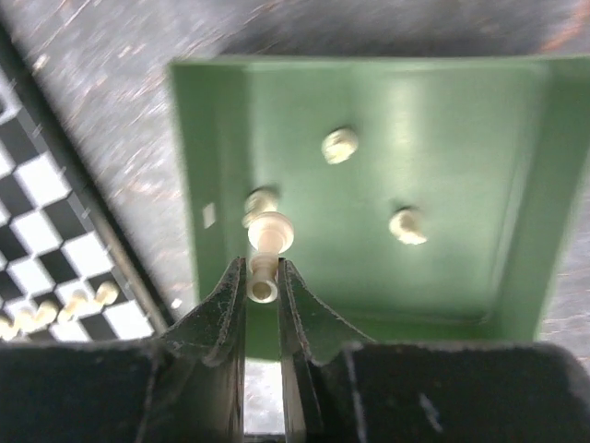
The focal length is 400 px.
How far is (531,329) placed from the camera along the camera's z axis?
231 millimetres

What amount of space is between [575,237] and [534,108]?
0.291 feet

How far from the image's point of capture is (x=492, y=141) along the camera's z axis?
0.789 feet

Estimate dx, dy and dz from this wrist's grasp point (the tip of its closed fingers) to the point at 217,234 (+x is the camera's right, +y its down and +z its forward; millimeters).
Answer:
(-41, -9, 118)

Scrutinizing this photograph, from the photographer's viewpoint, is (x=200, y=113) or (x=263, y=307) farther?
(x=263, y=307)

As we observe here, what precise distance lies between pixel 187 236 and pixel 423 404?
282 millimetres

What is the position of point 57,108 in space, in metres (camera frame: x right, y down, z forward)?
(-0.169, -0.080, 0.270)

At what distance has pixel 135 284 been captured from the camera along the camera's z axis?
303 mm

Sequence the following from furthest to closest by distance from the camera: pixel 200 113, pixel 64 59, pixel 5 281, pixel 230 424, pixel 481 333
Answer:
1. pixel 5 281
2. pixel 481 333
3. pixel 64 59
4. pixel 200 113
5. pixel 230 424

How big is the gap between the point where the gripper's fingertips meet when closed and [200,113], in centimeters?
11.6

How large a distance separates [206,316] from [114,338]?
0.283 m

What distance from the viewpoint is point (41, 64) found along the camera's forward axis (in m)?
0.259

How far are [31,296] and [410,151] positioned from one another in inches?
12.69

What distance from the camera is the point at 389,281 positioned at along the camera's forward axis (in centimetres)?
28.7

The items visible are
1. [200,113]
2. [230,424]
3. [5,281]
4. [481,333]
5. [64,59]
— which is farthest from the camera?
[5,281]

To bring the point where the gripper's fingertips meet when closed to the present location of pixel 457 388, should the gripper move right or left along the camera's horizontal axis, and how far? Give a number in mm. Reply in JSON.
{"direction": "right", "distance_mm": 25}

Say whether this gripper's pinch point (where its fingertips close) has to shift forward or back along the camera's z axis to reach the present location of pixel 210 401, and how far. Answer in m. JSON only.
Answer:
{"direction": "back", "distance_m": 0.097}

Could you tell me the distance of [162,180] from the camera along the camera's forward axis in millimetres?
282

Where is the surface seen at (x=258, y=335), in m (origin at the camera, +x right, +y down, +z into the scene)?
(-0.026, 0.080, 0.279)

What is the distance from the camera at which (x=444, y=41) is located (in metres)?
0.225

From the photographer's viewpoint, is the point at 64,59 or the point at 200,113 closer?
the point at 200,113

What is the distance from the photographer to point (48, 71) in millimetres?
261

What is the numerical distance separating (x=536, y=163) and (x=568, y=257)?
73 millimetres

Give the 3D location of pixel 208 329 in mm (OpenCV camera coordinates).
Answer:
(-18, 23, 82)

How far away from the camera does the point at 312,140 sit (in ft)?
0.836

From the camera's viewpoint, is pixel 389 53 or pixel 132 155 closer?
pixel 389 53

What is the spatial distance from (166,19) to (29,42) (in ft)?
0.332
